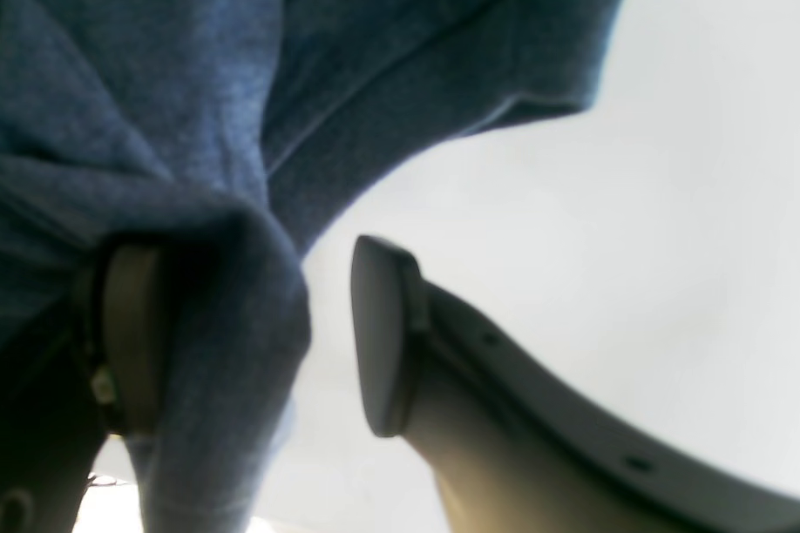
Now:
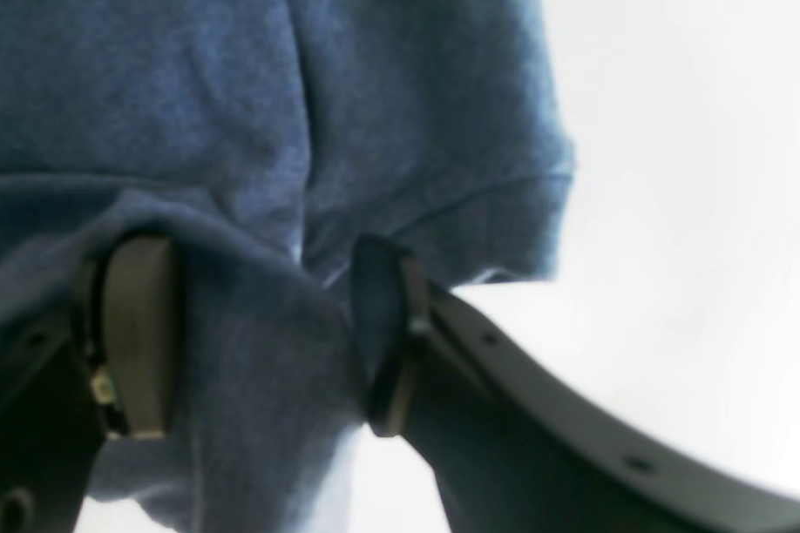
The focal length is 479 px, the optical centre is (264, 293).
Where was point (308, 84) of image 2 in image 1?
out of view
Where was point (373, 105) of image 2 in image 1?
out of view
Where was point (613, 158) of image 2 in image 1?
out of view
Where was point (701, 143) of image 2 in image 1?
out of view
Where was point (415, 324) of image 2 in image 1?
on the gripper
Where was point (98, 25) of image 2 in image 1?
out of view
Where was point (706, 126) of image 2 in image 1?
out of view
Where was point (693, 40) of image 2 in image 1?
out of view
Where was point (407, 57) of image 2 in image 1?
out of view
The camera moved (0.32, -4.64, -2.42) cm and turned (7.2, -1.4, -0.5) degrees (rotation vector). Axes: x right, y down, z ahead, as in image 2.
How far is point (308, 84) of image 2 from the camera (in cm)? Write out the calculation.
Same point in image 1: out of view, so can't triangulate
Depth ~ 12.4 cm
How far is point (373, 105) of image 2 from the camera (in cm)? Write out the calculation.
Same point in image 1: out of view, so can't triangulate
Depth ~ 12.5 cm
